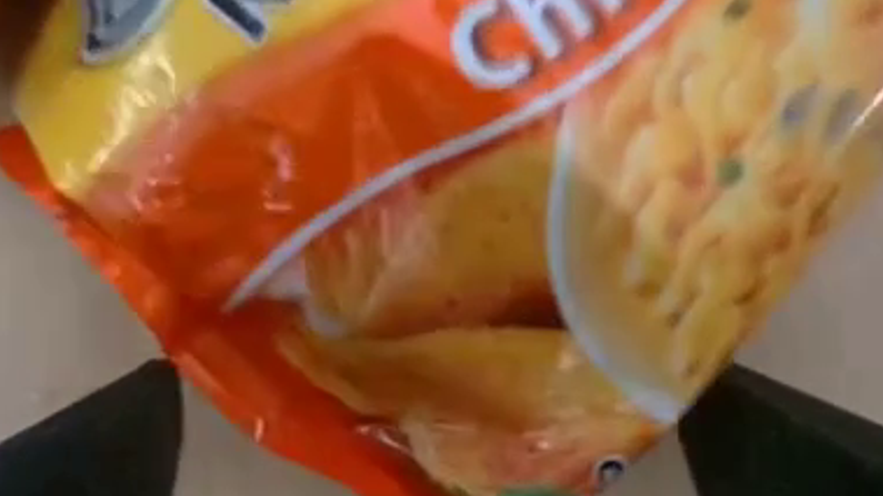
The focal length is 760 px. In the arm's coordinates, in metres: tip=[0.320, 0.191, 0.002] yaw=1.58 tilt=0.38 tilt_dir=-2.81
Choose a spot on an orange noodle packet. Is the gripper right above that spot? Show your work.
Orange noodle packet: at (471, 103)
Where the gripper would land: (436, 396)
Offset right in the image ≈ 0.004 m
Offset up in the image ≈ 0.034 m
Image right, in the arm's axes = (cos(yaw), sin(yaw)) = (cos(1.58), sin(1.58)) = (-0.009, 1.000)
Image up, in the arm's axes = (-sin(yaw), cos(yaw)) = (-1.000, -0.009)
Move = offset right × image right + offset up × image up = 0.004 × (-0.009, 1.000) + 0.034 × (-1.000, -0.009) = (-0.034, 0.004) m
Target = tip + move = (0.320, 0.191) + (-0.034, 0.004) = (0.286, 0.195) m
Length of the move = √((-0.034)² + 0.004²) = 0.034 m
Lined up (within 0.02 m)? 0.034 ≥ 0.02, so no
